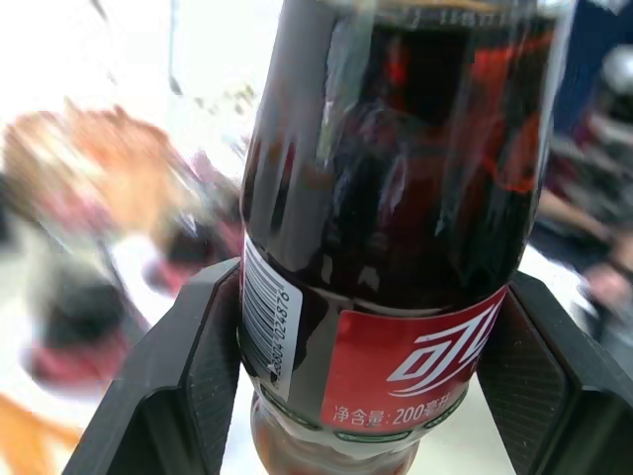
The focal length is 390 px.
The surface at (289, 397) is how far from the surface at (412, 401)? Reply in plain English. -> Straight-line distance, the surface at (412, 401) to the surface at (289, 397): 2.2 centimeters.
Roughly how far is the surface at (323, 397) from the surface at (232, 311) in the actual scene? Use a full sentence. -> A straight line from the surface at (323, 397) to the surface at (232, 311) would be 2.6 centimeters long.
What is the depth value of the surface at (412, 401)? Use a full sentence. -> From the lens, the surface at (412, 401) is about 6.6 centimeters away.
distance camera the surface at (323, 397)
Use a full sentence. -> As far as I can tell, the surface at (323, 397) is 6.6 centimeters from the camera.
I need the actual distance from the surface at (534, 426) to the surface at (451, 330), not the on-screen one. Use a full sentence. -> The segment joining the surface at (534, 426) and the surface at (451, 330) has a length of 2.4 centimeters.
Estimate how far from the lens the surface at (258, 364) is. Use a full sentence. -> The distance between the lens and the surface at (258, 364) is 7.3 centimeters.
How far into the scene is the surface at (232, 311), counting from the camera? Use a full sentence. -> The distance from the camera to the surface at (232, 311) comes out to 7.9 centimeters.
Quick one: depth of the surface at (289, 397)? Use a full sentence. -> The surface at (289, 397) has a depth from the camera of 7.0 centimeters.
